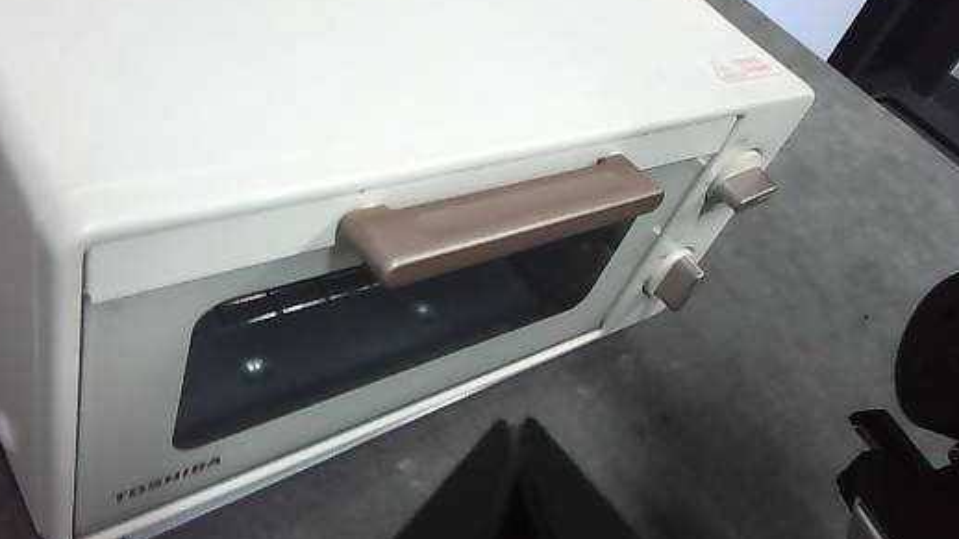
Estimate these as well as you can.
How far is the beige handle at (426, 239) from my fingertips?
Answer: approx. 5.9 inches
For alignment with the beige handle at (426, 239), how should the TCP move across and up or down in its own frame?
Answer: left by 1.2 inches, down by 0.9 inches
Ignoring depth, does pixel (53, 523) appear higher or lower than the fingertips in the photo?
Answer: lower
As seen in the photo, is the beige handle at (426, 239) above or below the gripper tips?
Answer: above
